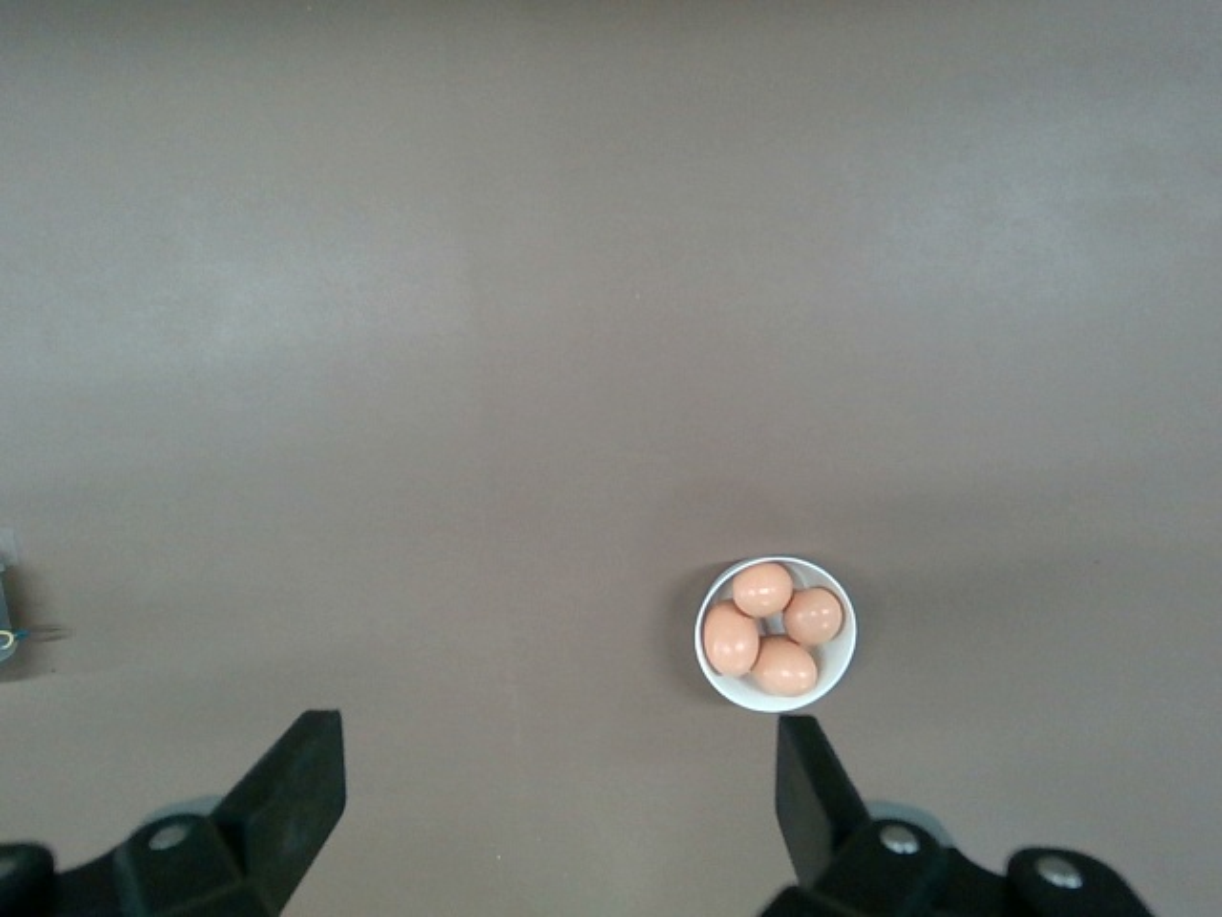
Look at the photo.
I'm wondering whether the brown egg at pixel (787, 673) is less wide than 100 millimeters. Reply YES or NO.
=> YES
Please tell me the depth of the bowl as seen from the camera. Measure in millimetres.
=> 537 millimeters
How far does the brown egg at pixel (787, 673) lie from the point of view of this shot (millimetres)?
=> 523 millimeters
